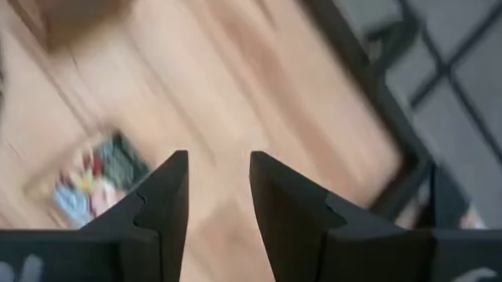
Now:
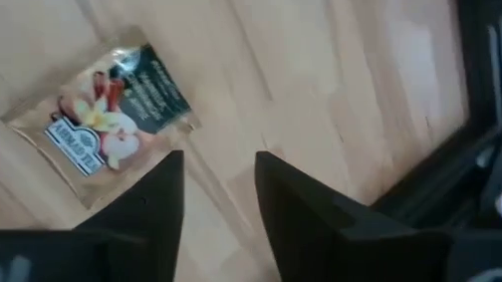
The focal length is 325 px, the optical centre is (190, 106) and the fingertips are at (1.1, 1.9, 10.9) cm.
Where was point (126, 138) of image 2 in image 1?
[108, 195]
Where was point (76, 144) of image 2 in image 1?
[73, 203]
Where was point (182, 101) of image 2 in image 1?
[145, 167]
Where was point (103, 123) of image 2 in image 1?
[91, 187]
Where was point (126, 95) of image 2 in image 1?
[106, 166]
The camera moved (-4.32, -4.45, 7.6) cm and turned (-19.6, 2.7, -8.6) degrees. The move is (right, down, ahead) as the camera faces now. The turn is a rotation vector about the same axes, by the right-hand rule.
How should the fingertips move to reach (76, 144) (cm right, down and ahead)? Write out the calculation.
Same point in image 1: (73, 203)
Lens distortion: small
With the camera's turn undone = (73, 203) rotated by (19.6, -2.7, 8.6) degrees = (55, 71)
Disparity in y = 71 - 144 = -73 px
Pixels from centre = 71 - 106 = -35 px
Depth = (focal length * move down - pixels from centre * move ahead) / disparity = (325 * (-4.45) - (-35) * 7.6) / (-73) = (-1446.25 - (-266)) / (-73) = -1180.25 / (-73) = 16.2 cm
Right of the camera = (x - centre x) * depth / focal length = (76 - 190) * 16.2 / 325 = -5.7 cm
Down from the camera = (y - centre y) * depth / focal length = (144 - 106) * 16.2 / 325 = 1.9 cm
From the fingertips = (right, down, depth) - fingertips = (-5.7, 1.9, 16.2) - (1.1, 1.9, 10.9) = (-6.8, 0.0, 5.3) cm
Would closing now pinch that exact spot? no
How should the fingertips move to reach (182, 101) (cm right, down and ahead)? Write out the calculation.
Same point in image 1: (145, 167)
Lens distortion: small
With the camera's turn undone = (145, 167) rotated by (19.6, -2.7, 8.6) degrees = (129, 46)
Disparity in y = 46 - 101 = -55 px
Pixels from centre = 46 - 106 = -60 px
Depth = (focal length * move down - pixels from centre * move ahead) / disparity = (325 * (-4.45) - (-60) * 7.6) / (-55) = (-1446.25 - (-456)) / (-55) = -990.25 / (-55) = 18.0 cm
Right of the camera = (x - centre x) * depth / focal length = (182 - 190) * 18.0 / 325 = -0.4 cm
Down from the camera = (y - centre y) * depth / focal length = (101 - 106) * 18.0 / 325 = -0.3 cm
From the fingertips = (right, down, depth) - fingertips = (-0.4, -0.3, 18.0) - (1.1, 1.9, 10.9) = (-1.5, -2.2, 7.1) cm
Would closing now pinch that exact spot? no
